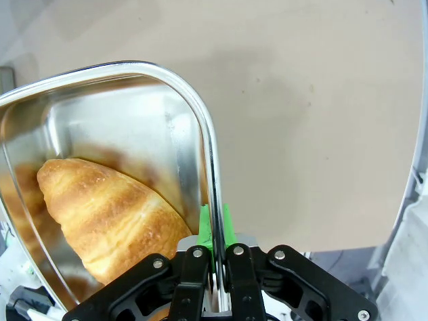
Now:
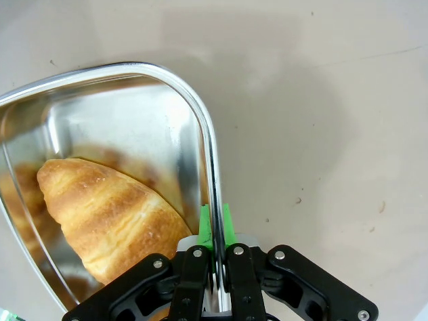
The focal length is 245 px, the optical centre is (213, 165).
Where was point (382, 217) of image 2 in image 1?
[312, 95]
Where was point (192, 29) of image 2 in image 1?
[205, 7]
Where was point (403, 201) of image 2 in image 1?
[324, 87]
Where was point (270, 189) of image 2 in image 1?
[241, 73]
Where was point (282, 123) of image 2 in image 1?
[243, 42]
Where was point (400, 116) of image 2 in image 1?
[306, 38]
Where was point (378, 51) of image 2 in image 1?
[287, 10]
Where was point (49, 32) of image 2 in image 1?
[141, 7]
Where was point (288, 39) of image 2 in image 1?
[243, 9]
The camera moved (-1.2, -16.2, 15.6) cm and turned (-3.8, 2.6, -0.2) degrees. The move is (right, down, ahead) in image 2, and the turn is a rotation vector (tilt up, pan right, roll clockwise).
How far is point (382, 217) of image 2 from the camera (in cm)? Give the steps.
Same point in image 1: (312, 95)
Lens distortion: too large to triangulate
Depth ≈ 16.4 cm
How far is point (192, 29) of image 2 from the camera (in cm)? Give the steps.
Same point in image 1: (205, 7)
Lens distortion: too large to triangulate
Depth ≈ 11.7 cm
